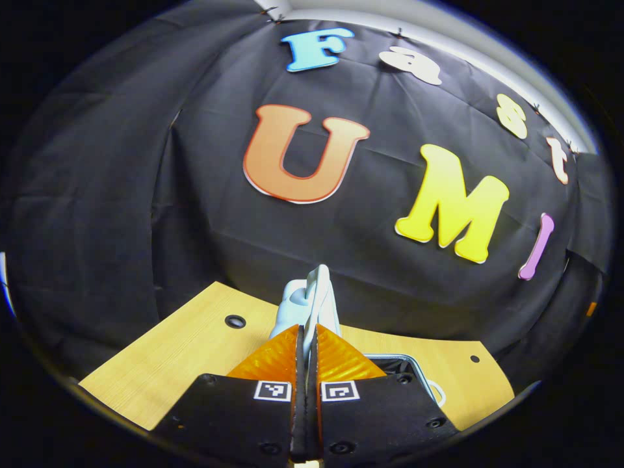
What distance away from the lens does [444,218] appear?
18.28 inches

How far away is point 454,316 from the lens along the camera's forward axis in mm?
517

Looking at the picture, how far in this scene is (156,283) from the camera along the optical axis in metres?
0.557

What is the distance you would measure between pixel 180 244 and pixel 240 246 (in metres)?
0.222

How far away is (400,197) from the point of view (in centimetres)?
47.8

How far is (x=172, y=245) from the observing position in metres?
0.556

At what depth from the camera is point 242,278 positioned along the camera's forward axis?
56.8 centimetres

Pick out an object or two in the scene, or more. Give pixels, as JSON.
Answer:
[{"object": "suitcase lid", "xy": [318, 296]}]

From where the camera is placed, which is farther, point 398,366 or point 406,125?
point 406,125

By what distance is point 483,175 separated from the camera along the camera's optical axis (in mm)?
429

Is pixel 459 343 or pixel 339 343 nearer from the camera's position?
pixel 339 343

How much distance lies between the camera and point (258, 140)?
1.606 ft

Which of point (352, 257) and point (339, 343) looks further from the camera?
point (352, 257)

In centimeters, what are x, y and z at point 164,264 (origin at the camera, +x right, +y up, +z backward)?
(-49.6, -11.2, -56.5)

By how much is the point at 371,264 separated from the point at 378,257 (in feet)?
0.091

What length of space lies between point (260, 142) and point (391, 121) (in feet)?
1.170

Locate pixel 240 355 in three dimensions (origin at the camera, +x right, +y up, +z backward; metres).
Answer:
(-0.145, -0.278, -0.338)

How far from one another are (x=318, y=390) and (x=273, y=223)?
47.9 cm
